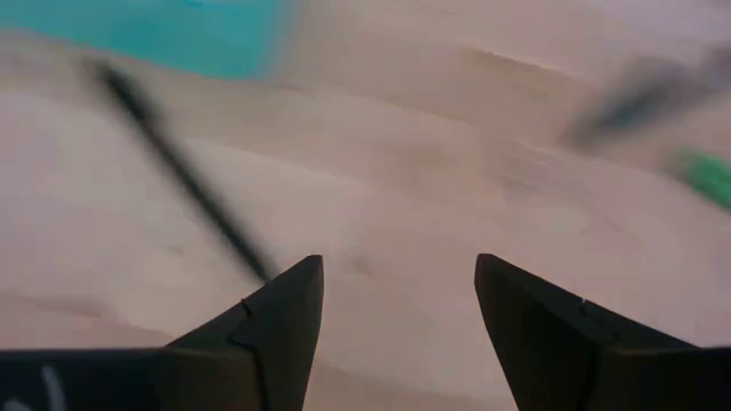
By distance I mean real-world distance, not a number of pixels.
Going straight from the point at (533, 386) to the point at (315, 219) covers 5.1 in.
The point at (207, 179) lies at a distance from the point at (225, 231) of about 1.1 in.
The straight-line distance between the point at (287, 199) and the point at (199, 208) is 1.7 in.
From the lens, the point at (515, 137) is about 8.3 in away.
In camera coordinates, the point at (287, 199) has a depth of 7.3 in.
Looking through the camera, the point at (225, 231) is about 7.1 in away.
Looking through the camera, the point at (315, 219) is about 7.3 in away.
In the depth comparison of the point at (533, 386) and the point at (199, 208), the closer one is the point at (533, 386).
